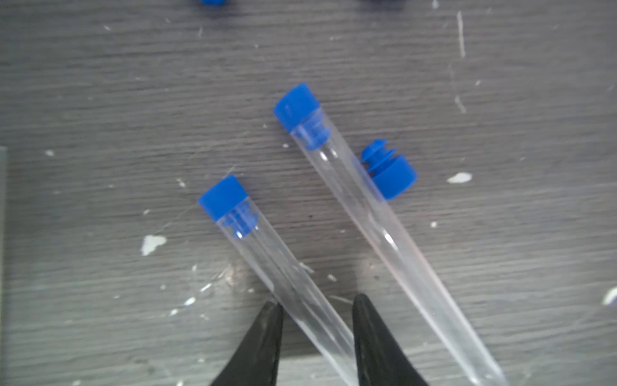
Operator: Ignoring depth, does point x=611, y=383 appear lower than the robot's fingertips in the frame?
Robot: yes
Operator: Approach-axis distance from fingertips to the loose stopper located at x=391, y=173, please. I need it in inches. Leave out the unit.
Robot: 0.5
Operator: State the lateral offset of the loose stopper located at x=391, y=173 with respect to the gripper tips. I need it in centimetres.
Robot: right by 3.0
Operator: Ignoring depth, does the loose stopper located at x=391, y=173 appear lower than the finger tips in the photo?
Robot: no
